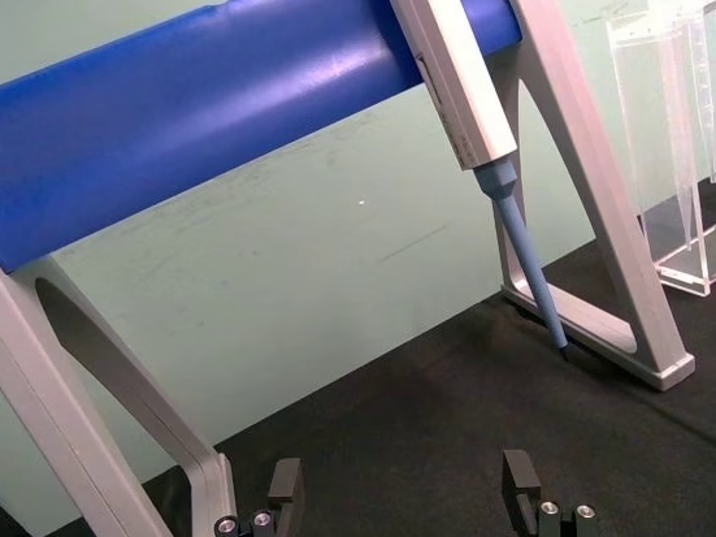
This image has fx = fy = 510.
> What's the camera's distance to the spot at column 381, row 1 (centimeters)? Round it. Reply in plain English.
The camera is separated from the spot at column 381, row 1 by 24 cm.
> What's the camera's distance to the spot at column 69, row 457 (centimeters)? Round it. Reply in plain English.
The camera is separated from the spot at column 69, row 457 by 22 cm.
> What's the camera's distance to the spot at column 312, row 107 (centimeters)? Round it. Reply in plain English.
The camera is separated from the spot at column 312, row 107 by 24 cm.
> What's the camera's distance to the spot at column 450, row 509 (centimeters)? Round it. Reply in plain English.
The camera is separated from the spot at column 450, row 509 by 28 cm.
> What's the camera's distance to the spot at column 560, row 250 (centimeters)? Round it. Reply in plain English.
The camera is separated from the spot at column 560, row 250 by 82 cm.
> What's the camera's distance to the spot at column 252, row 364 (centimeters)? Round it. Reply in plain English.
The camera is separated from the spot at column 252, row 364 by 73 cm.
